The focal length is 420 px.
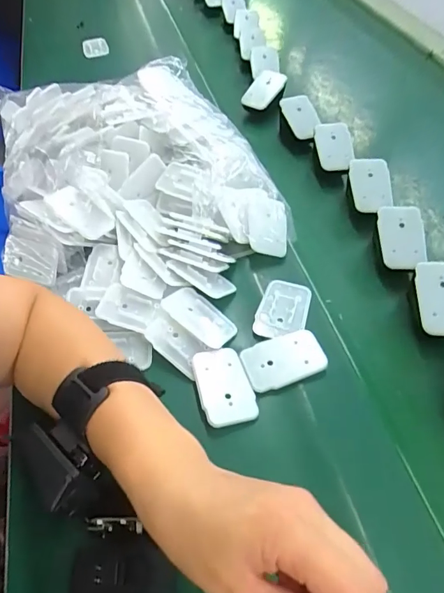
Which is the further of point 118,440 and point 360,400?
point 360,400

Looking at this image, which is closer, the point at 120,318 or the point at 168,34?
the point at 120,318

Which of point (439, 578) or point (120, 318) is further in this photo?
point (120, 318)

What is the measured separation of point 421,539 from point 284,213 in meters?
0.31

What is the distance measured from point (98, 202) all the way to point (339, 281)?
26.3 cm

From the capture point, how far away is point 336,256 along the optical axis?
1.528ft

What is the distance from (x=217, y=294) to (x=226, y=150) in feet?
0.56

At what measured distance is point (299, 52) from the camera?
839 millimetres

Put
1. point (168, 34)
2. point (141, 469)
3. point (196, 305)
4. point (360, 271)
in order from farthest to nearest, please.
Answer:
point (168, 34)
point (360, 271)
point (196, 305)
point (141, 469)

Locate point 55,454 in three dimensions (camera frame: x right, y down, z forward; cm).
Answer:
(-10.7, 10.2, 25.8)

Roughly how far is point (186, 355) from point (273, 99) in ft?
1.30

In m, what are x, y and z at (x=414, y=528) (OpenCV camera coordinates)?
(0.140, 0.169, 0.306)

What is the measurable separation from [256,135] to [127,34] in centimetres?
45.8

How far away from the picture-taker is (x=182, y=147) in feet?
1.54

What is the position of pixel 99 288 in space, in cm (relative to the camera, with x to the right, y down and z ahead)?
(-12.1, -0.8, 40.5)

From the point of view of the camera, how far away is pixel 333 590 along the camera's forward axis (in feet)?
0.55

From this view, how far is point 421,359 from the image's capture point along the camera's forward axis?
0.37m

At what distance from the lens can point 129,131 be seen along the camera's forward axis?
1.548ft

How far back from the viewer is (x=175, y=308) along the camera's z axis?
393mm

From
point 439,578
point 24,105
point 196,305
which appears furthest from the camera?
point 24,105

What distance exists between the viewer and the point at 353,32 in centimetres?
76.6

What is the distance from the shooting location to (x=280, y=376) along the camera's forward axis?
1.156 feet

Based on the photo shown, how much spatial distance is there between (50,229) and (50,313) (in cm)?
14.4
